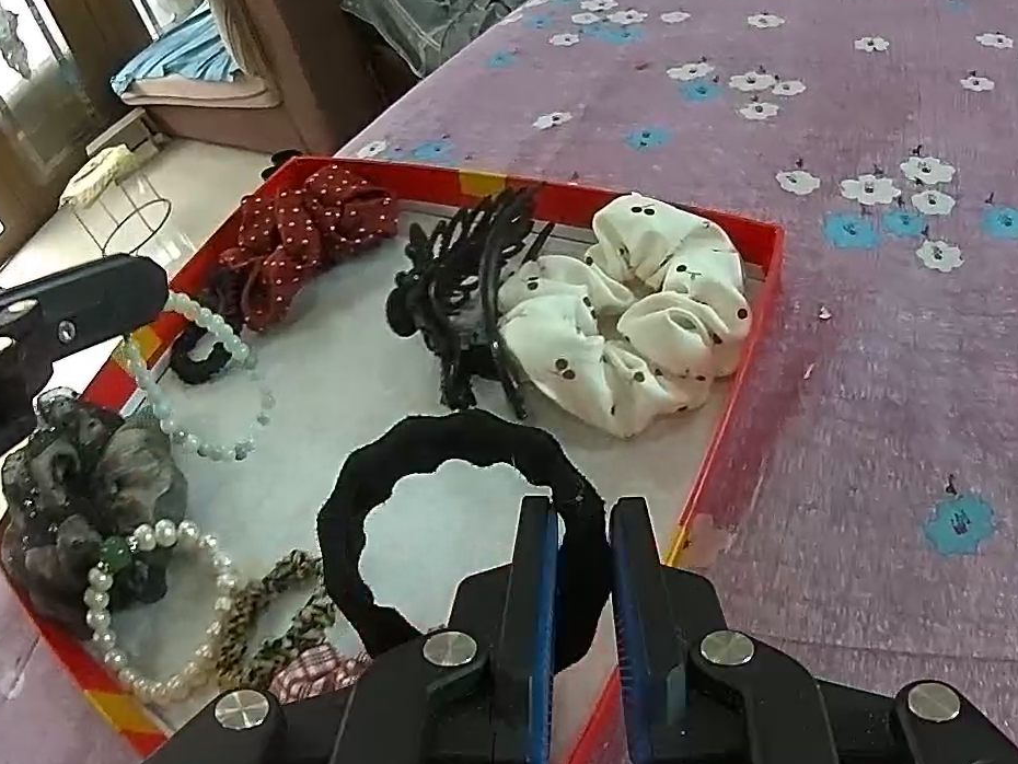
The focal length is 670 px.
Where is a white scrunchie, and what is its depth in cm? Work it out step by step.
Location: (624, 334)
Endpoints: (588, 251), (697, 406)
Size in pixels = sqrt((697 - 588)^2 + (406 - 251)^2) = 189 px
True size ≈ 6.8 cm
Depth = focal length * true size / size in pixels = 670 * 6.8 / 189 = 24.1 cm
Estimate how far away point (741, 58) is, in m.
0.384
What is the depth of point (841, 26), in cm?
39.5
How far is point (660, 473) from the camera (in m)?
0.213
